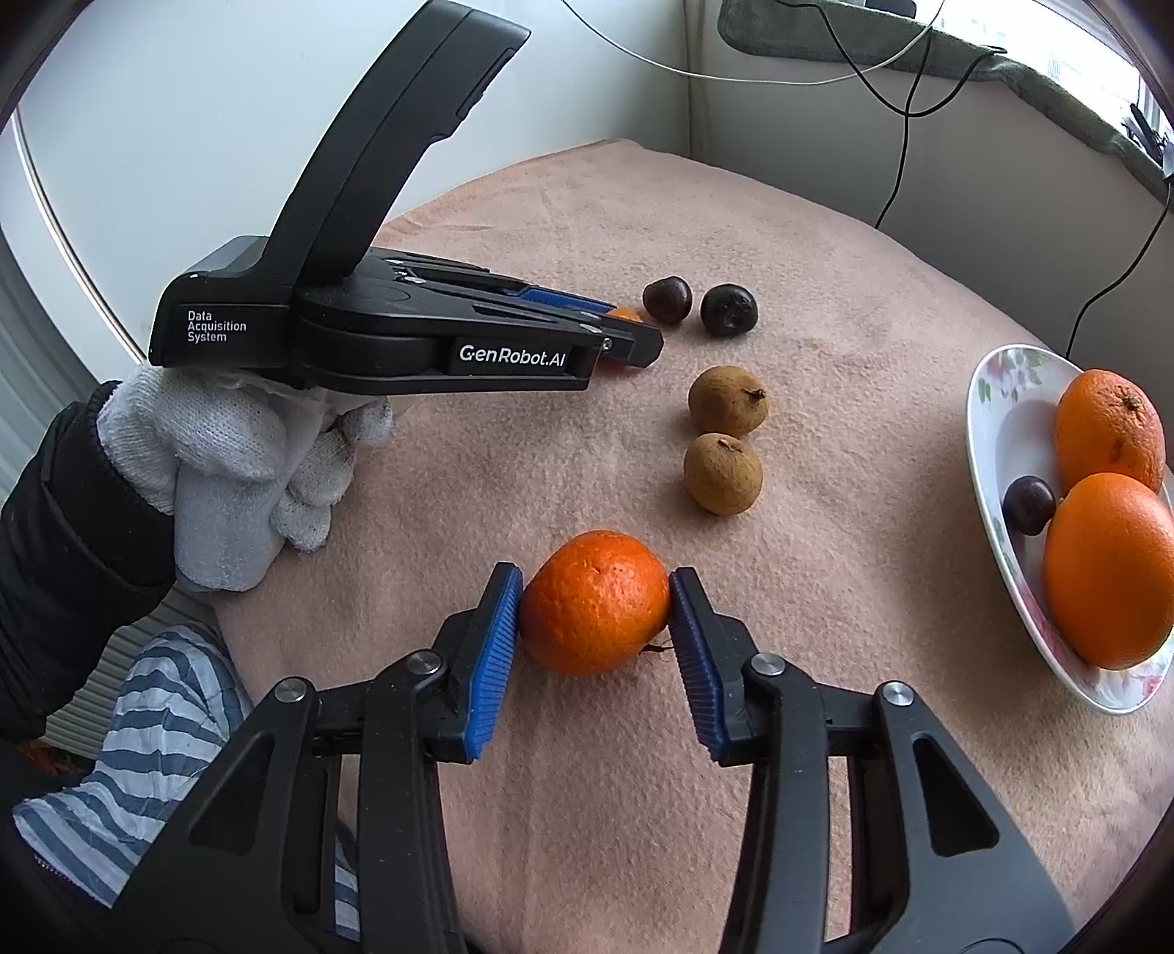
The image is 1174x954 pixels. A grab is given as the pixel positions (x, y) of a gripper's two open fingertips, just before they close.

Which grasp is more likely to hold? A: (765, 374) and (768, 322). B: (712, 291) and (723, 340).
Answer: B

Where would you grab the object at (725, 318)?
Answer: [[714, 280], [743, 356]]

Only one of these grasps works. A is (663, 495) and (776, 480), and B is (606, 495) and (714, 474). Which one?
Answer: A

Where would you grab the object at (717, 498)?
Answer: [[651, 467], [785, 504]]

